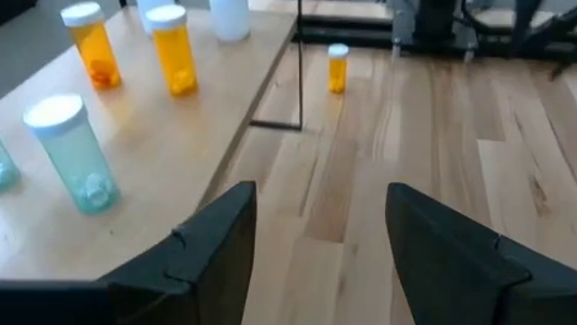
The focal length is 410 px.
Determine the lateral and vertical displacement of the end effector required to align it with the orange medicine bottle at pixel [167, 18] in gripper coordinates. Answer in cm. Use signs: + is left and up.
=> +9.4, +3.3
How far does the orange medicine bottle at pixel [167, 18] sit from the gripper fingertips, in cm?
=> 21.0
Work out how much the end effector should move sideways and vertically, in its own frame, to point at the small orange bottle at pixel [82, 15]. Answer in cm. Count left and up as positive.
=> +15.7, +3.4
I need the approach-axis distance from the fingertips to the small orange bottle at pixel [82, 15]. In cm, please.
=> 19.7
